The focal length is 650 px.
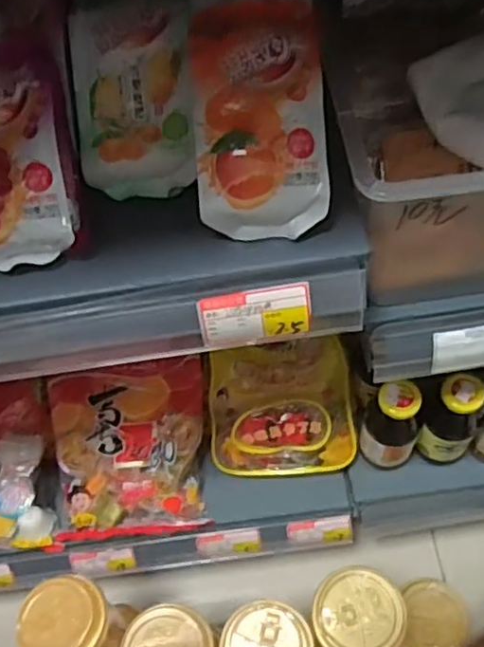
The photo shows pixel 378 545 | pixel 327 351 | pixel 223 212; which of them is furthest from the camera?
pixel 378 545

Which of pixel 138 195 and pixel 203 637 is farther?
pixel 203 637

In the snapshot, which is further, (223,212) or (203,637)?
(203,637)

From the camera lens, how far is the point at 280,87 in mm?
405

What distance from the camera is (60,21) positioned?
447 mm

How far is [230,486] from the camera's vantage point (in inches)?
30.27

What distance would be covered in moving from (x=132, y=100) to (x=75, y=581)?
1.376ft

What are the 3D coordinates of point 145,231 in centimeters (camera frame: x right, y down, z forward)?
(-6.5, -6.1, 44.7)

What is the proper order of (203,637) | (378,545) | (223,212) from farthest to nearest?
(378,545), (203,637), (223,212)

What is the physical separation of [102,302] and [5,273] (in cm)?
6.5

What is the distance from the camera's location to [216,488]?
76.6cm

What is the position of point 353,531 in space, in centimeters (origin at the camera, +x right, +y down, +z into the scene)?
(13.1, 24.4, 74.6)

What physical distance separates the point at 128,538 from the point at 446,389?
1.273 ft

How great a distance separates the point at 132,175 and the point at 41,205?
67mm

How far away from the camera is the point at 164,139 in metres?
0.441

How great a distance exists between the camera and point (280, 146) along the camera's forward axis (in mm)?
404

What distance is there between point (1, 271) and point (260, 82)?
8.04 inches

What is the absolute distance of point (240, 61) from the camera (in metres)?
0.408

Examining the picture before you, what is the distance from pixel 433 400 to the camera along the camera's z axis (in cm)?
65.8

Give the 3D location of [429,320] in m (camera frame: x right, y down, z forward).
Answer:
(0.147, -0.002, 0.509)

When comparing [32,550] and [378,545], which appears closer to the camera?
[32,550]

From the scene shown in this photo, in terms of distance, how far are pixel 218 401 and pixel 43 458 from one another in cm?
20.9

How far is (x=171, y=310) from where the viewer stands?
0.444m
